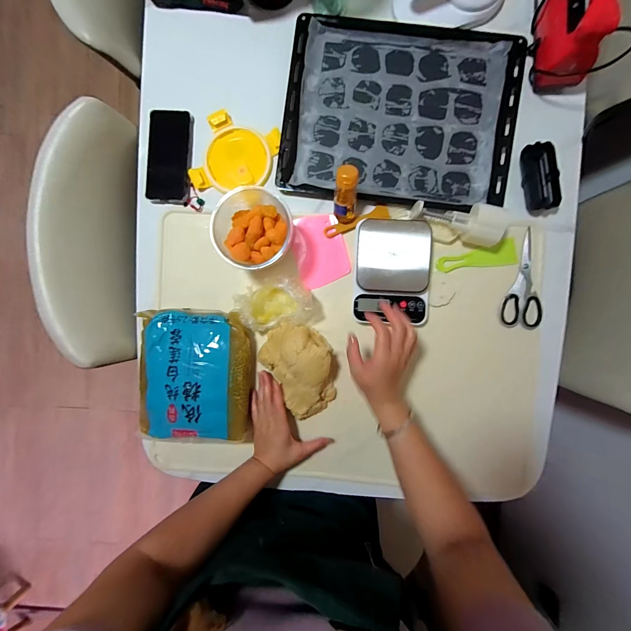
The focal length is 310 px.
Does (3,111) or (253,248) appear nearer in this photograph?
(253,248)

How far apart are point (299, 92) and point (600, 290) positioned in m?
0.745

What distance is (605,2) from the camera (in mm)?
420

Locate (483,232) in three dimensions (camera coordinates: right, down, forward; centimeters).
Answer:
(26.7, -13.2, 49.1)

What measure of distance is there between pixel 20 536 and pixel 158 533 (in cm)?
159.1

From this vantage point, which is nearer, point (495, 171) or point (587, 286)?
point (495, 171)

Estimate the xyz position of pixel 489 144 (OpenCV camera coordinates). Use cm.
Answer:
(29.9, -29.3, 53.0)

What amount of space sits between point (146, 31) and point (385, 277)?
24.11 inches

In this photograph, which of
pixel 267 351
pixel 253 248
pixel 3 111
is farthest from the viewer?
pixel 3 111

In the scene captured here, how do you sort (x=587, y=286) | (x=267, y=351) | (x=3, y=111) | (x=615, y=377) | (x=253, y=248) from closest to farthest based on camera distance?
(x=253, y=248), (x=267, y=351), (x=615, y=377), (x=587, y=286), (x=3, y=111)

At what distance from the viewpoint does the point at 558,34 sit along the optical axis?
47.5 cm

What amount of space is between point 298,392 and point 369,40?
630mm

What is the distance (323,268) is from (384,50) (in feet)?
1.301

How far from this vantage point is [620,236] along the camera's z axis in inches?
25.56

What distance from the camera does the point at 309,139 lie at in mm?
554

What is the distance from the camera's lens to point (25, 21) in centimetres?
130.7

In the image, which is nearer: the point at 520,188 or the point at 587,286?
the point at 520,188

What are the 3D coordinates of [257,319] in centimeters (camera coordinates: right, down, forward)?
(-10.1, 0.7, 53.6)

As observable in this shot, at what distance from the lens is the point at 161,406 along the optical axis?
1.711 ft

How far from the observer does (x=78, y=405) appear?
1362 mm

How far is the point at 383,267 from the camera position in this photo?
52.7 centimetres

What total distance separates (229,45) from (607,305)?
930mm

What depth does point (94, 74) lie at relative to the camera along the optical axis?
1.374 metres
